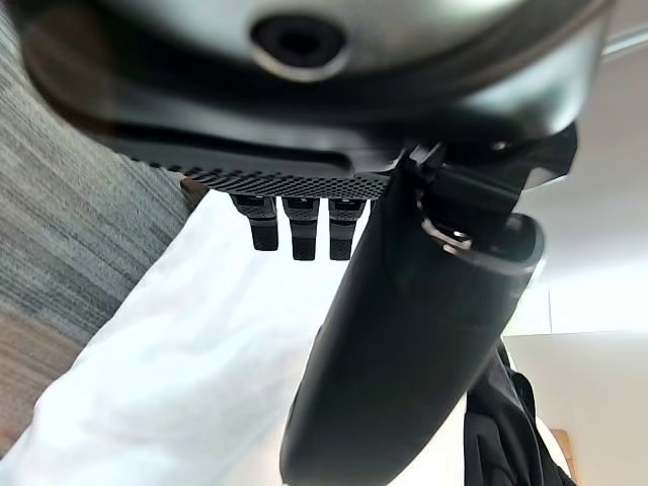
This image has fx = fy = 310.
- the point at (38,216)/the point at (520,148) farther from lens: point at (38,216)
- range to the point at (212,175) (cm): 6.6
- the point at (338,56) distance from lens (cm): 4.2
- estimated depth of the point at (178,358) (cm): 22.3
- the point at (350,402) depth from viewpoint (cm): 7.7
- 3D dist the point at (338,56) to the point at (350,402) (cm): 7.3
